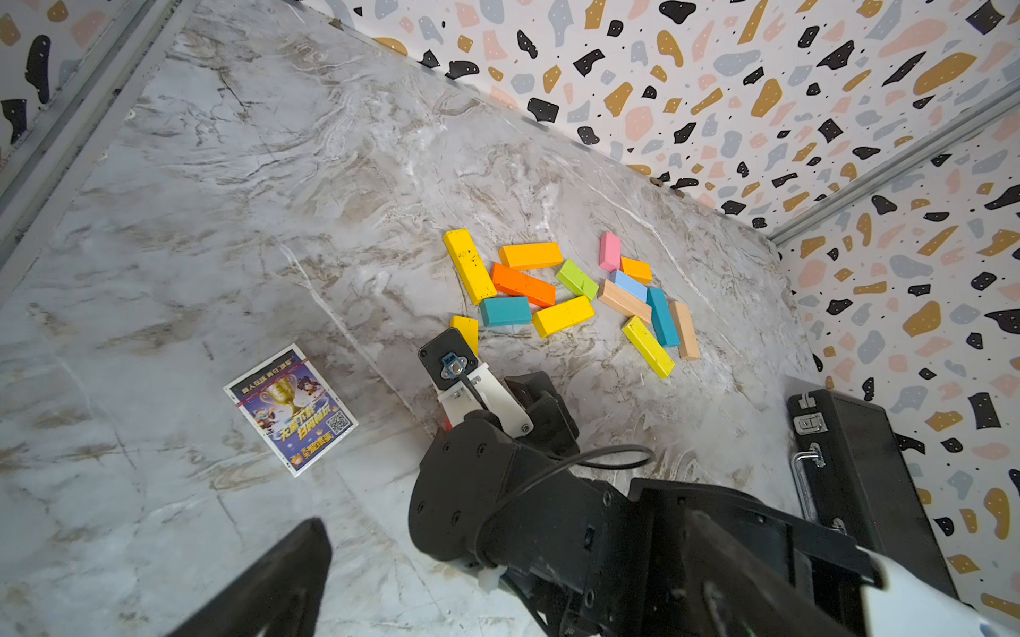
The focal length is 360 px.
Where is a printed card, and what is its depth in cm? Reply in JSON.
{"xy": [291, 407], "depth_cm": 29.6}
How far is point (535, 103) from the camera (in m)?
0.609
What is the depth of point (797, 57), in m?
0.545
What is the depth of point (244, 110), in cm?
39.1
